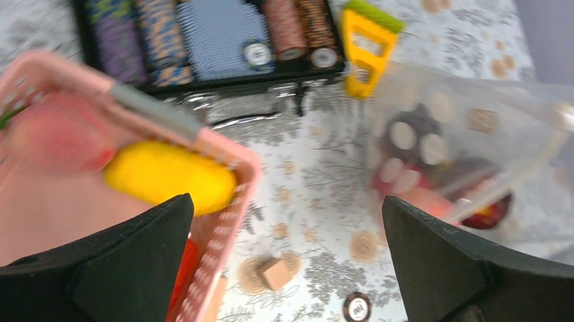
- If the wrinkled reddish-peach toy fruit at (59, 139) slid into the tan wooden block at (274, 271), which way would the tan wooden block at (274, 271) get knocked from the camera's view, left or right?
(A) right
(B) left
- (A) right
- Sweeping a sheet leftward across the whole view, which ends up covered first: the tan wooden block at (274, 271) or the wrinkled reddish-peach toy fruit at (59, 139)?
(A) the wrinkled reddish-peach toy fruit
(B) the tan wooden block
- (B) the tan wooden block
